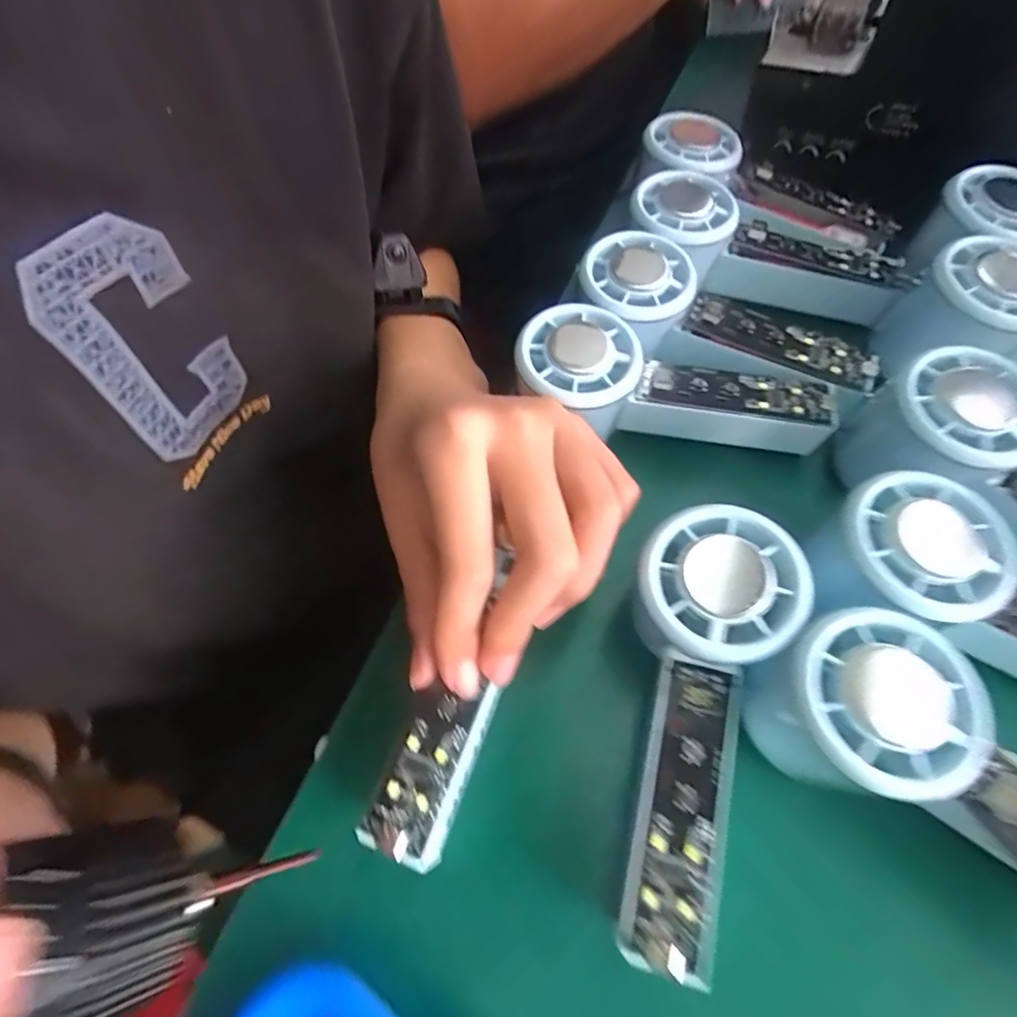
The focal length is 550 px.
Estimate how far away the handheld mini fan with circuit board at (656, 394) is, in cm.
26.6
